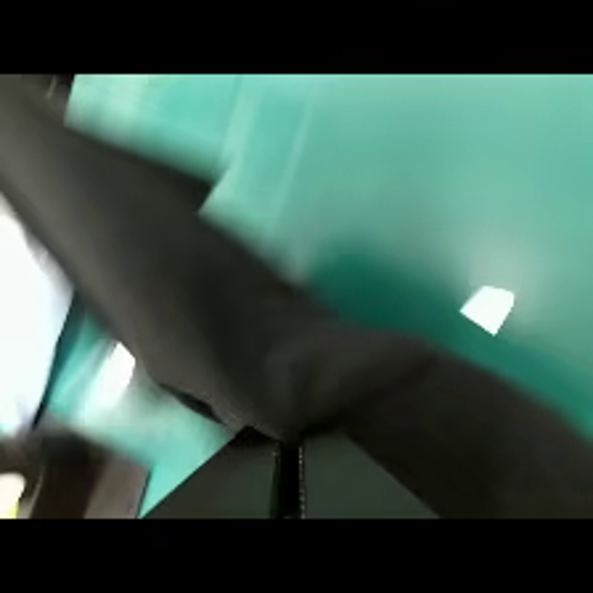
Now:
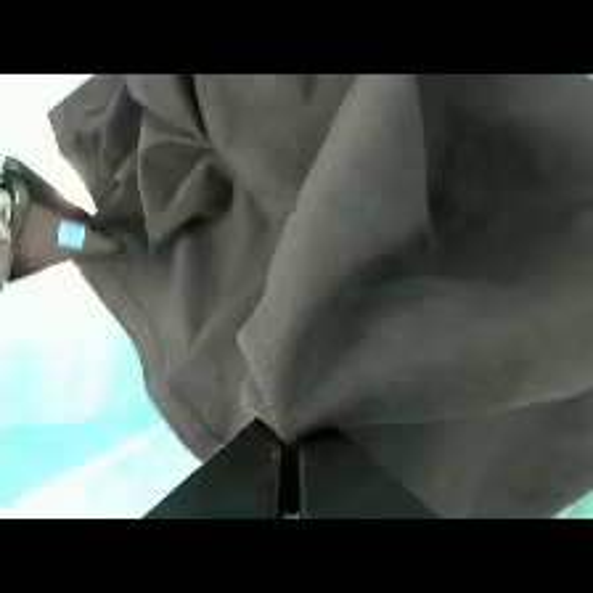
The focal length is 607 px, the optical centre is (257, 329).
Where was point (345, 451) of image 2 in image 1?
on the gripper
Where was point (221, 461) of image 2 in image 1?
on the gripper
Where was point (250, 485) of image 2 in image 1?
on the gripper
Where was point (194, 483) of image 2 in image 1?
on the gripper
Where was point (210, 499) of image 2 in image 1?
on the gripper
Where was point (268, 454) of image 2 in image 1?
on the gripper
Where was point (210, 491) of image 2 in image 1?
on the gripper
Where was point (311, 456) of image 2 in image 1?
on the gripper
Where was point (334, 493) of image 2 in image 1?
on the gripper
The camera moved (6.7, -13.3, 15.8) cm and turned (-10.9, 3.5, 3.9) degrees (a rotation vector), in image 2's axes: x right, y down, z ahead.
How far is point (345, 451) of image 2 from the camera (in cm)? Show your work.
Same point in image 1: it moves with the camera, so can't triangulate
Depth by eye: about 12.8 cm
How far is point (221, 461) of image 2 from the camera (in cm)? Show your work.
Same point in image 1: it moves with the camera, so can't triangulate
Depth by eye: about 12.5 cm
